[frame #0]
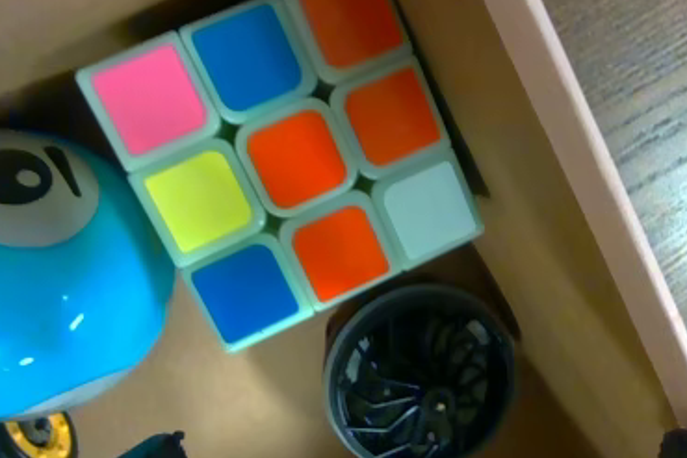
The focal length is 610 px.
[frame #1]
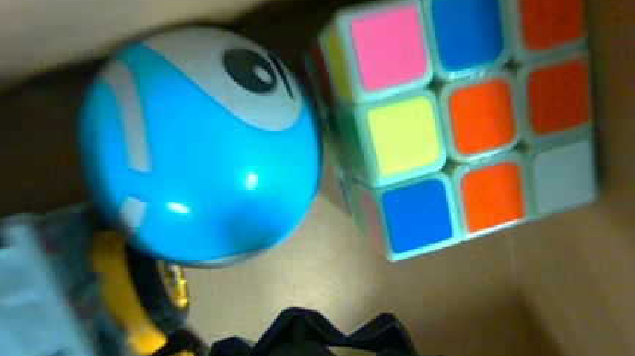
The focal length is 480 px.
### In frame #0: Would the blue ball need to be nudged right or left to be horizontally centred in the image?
right

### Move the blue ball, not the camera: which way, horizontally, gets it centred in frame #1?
right

